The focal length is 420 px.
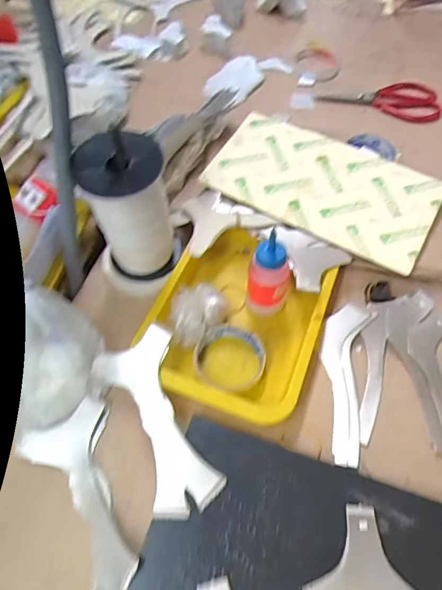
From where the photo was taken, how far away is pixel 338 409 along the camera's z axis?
1.579 feet

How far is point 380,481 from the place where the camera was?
432mm

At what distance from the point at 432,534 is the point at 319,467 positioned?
0.376 feet

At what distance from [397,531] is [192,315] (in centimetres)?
29.9

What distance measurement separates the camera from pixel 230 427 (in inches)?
17.83

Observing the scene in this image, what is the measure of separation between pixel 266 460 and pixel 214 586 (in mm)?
118

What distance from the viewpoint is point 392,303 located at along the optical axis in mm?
523

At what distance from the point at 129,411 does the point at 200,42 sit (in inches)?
27.94

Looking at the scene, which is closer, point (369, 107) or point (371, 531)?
point (371, 531)

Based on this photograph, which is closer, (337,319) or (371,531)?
(371,531)

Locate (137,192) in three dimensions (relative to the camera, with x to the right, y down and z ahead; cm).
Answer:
(-8.6, -10.5, 43.4)

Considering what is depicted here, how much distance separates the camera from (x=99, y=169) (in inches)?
17.40

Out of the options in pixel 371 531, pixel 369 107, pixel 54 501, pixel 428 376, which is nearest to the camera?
pixel 371 531

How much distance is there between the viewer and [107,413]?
47.8 centimetres

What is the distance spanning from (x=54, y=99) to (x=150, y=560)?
459 mm

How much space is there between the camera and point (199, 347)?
498 millimetres

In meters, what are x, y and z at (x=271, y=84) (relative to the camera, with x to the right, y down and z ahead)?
(0.094, -0.396, 0.792)

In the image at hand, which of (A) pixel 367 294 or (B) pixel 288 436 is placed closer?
(B) pixel 288 436

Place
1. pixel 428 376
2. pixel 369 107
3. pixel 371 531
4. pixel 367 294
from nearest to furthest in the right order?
pixel 371 531 < pixel 428 376 < pixel 367 294 < pixel 369 107

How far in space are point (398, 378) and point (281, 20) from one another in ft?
2.61

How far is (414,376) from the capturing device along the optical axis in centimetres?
49.8

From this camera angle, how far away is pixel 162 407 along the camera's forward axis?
1.480 feet

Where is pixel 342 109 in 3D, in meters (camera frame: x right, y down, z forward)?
(0.209, -0.319, 0.725)
